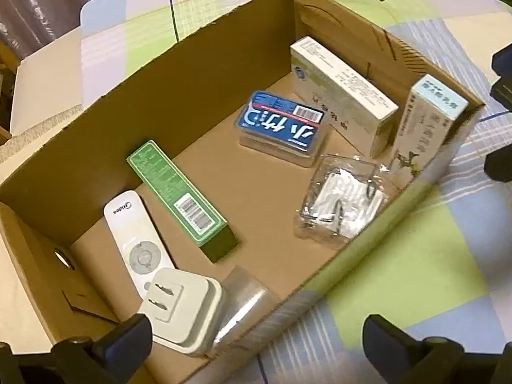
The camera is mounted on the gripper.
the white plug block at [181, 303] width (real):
6.1 cm
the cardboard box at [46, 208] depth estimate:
31.4 cm
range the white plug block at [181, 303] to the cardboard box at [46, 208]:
15.6 cm
